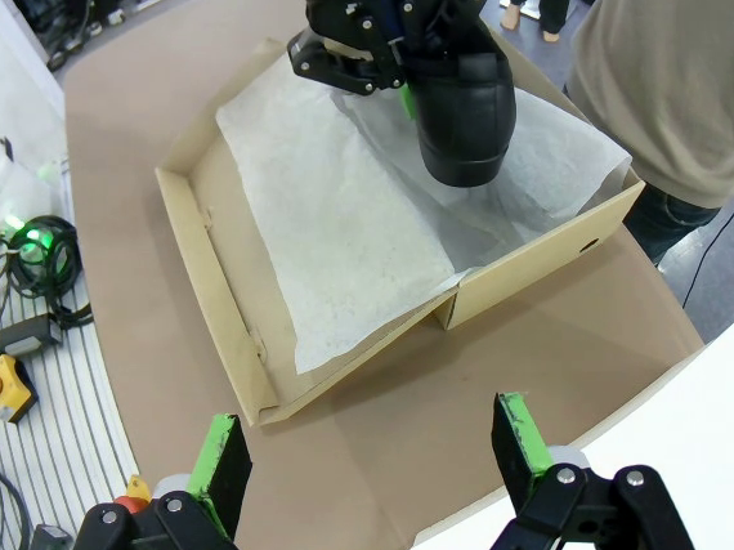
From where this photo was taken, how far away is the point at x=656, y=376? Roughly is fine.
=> Somewhere near 16 inches.
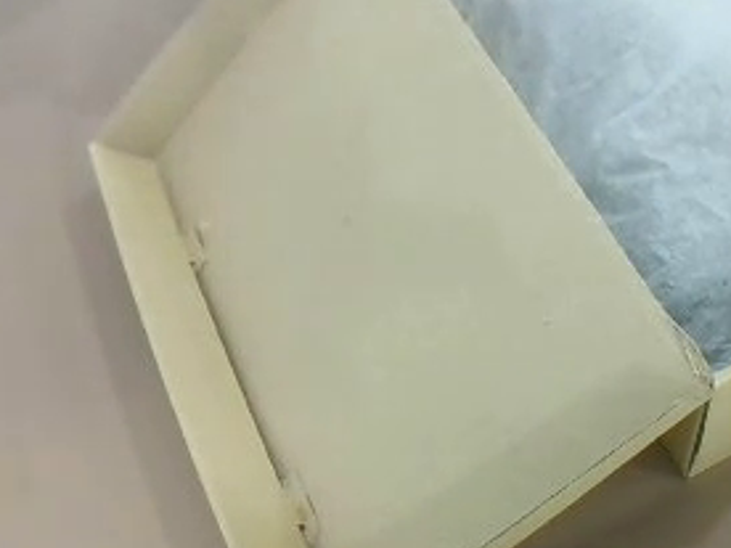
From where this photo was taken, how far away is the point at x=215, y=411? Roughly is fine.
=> Somewhere near 19 inches.
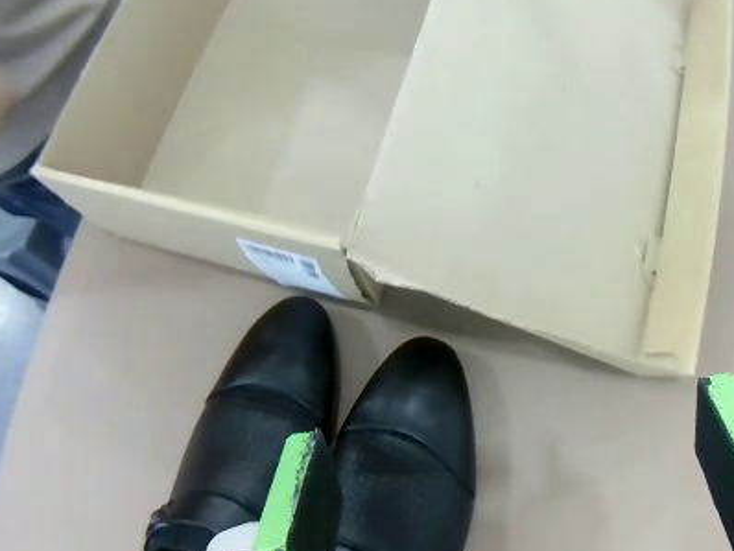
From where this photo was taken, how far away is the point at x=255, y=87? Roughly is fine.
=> Somewhere near 20 inches.
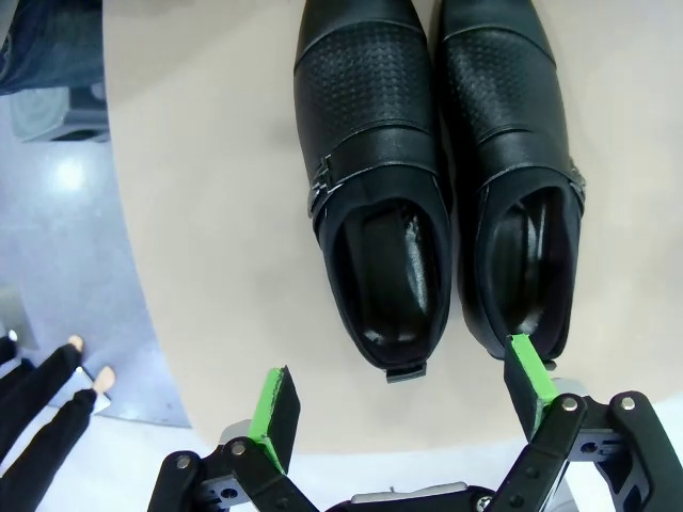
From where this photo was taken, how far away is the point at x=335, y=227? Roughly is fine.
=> Somewhere near 8 inches.
